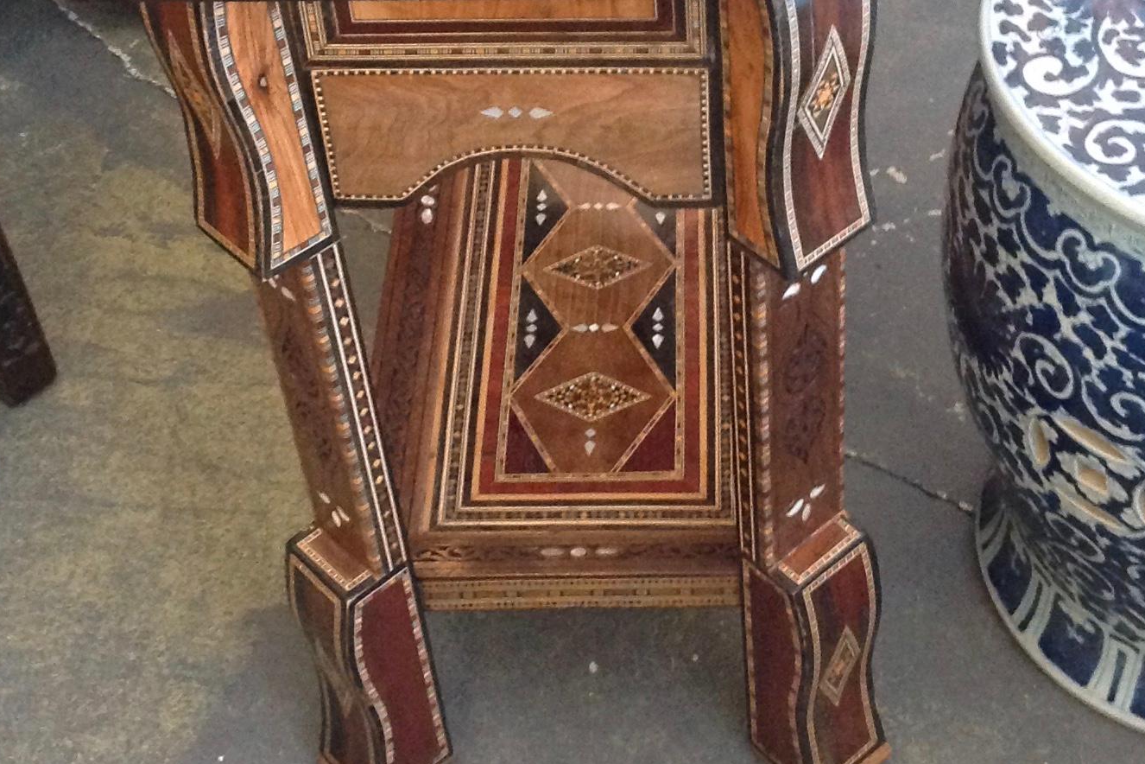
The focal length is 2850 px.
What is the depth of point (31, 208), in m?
2.380
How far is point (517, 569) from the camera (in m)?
1.841
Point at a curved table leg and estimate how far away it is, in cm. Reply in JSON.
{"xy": [797, 384], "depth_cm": 164.0}
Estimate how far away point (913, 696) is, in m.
1.896
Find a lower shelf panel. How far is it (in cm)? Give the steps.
Position in the image: (559, 391)
Edge pixels: (510, 162), (600, 601)
Size in pixels = √((600 − 510)² + (601 − 162)²) = 448 px
Actual size ≈ 31.3 cm
Depth = focal length × actual size / size in pixels = 2850 × 31.3 / 448 = 199.1 cm
